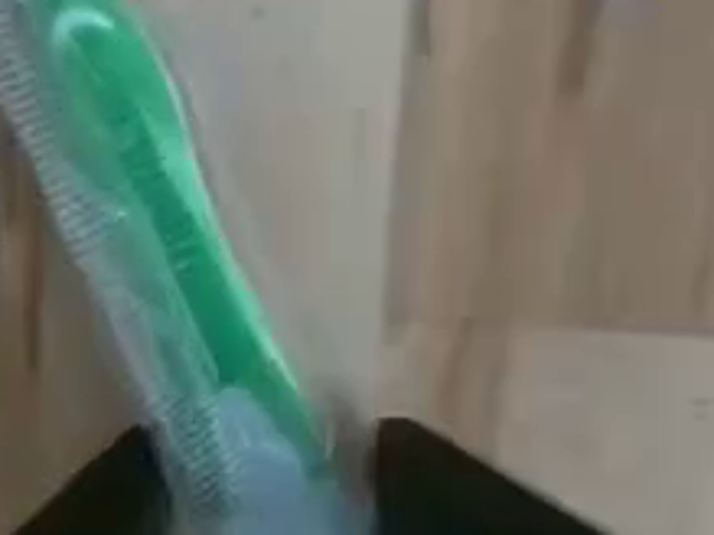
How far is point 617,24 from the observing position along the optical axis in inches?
4.69

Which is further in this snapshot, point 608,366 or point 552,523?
point 608,366

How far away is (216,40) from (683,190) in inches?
2.09

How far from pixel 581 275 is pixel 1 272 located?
0.062 m

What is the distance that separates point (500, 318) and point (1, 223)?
0.177 feet

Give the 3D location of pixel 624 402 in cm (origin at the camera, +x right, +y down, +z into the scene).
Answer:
(2.9, 1.5, 12.2)

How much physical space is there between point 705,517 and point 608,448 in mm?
14

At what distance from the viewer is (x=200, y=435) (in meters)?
0.108

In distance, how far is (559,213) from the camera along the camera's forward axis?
11.9 cm

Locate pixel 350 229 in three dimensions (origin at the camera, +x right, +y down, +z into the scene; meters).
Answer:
(-0.001, -0.004, 0.114)

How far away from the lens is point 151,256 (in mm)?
106

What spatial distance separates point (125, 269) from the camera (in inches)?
4.20

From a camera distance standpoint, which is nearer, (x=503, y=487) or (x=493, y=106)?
(x=503, y=487)

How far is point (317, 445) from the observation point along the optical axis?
11.2 centimetres

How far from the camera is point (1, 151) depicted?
105 millimetres

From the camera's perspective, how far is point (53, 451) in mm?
108
